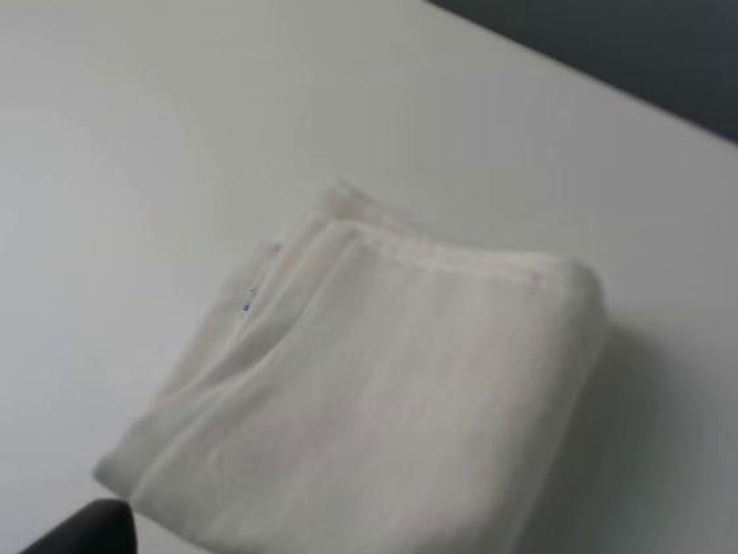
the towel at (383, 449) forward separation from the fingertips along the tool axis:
19.7 centimetres
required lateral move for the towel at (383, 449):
left
